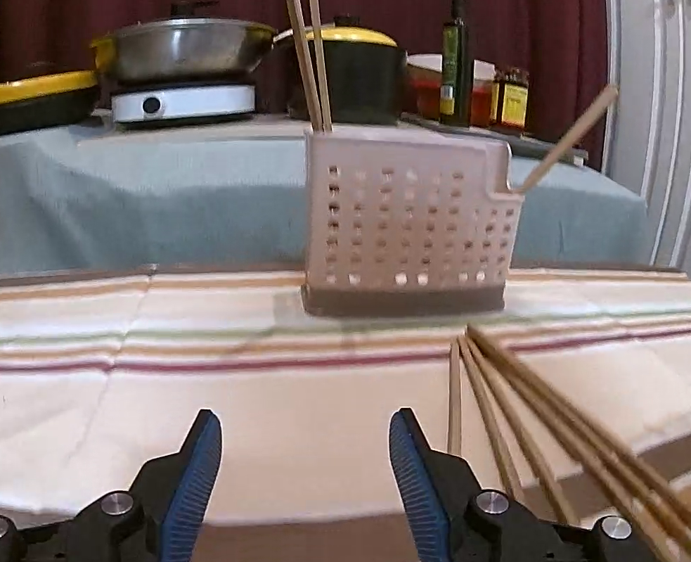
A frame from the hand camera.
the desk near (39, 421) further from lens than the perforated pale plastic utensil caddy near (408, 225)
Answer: no
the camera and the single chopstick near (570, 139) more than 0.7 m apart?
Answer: no
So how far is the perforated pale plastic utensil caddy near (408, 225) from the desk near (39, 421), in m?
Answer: The distance is about 0.298 m.
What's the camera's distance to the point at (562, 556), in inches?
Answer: It's 2.5 in away.
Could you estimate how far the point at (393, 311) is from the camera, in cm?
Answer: The camera is 36.2 cm from the point at (393, 311).
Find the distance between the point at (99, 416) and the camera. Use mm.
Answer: 220 mm or so.
